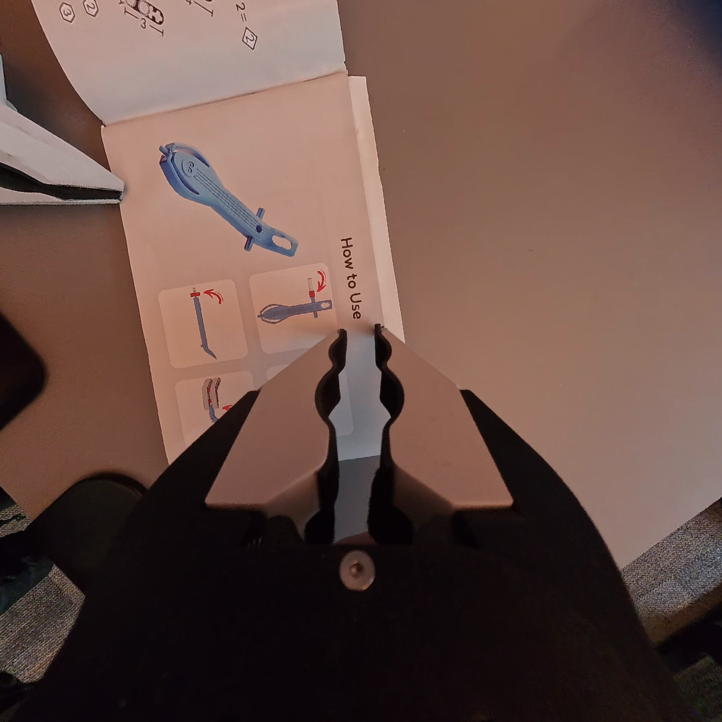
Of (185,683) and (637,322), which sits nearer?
(185,683)

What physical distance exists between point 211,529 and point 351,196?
15.1 centimetres

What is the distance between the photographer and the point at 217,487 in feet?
0.217

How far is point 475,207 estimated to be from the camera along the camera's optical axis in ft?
0.500

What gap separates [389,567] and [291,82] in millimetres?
199

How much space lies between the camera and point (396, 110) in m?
0.150

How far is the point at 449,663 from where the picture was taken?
40 millimetres

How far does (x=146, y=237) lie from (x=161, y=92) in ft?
0.221

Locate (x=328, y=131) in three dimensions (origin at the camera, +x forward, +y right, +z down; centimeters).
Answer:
(15.0, -1.6, -11.3)

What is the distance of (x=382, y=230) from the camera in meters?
0.154

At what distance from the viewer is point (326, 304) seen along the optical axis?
0.515 ft

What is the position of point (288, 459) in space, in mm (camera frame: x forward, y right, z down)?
(72, -17, 23)

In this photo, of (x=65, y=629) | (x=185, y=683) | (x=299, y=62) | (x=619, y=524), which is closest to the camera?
(x=185, y=683)

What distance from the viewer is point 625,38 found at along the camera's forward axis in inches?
5.64

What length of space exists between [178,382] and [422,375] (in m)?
0.134

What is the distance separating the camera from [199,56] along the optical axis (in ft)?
0.444

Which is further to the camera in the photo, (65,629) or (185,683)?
(65,629)
